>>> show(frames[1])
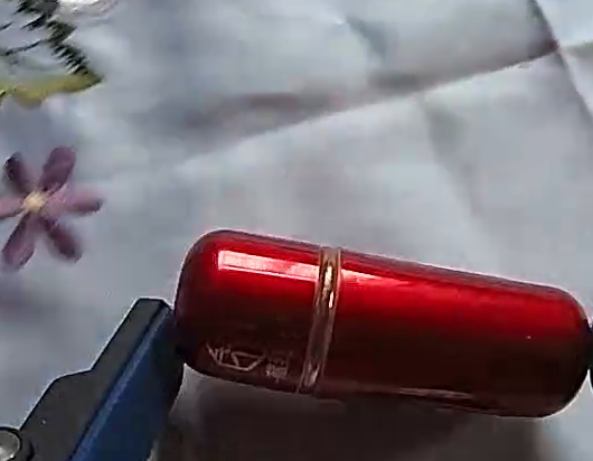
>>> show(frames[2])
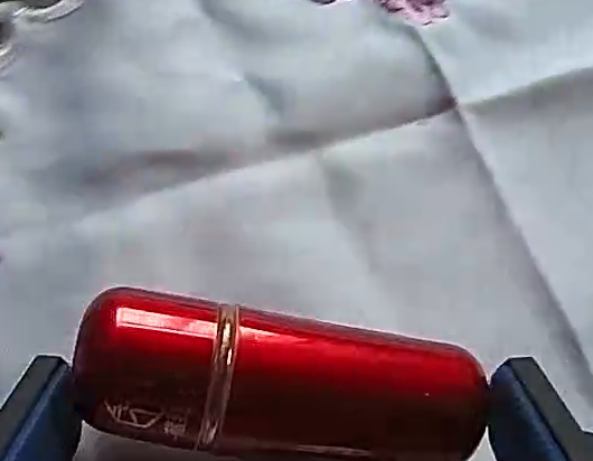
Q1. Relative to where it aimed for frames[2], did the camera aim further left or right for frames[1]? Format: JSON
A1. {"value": "left"}

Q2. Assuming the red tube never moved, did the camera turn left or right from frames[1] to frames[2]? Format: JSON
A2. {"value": "right"}

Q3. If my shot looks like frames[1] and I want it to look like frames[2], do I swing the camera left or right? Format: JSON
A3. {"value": "right"}

